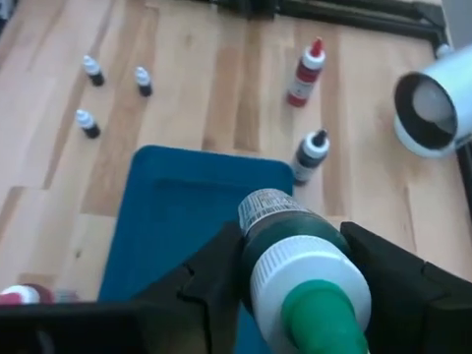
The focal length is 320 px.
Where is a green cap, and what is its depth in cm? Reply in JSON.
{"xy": [323, 327], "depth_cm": 6.0}
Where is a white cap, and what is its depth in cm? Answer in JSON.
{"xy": [303, 259], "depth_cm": 7.3}
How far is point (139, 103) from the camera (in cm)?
46.7
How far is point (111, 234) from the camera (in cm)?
38.8
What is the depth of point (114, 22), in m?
0.523
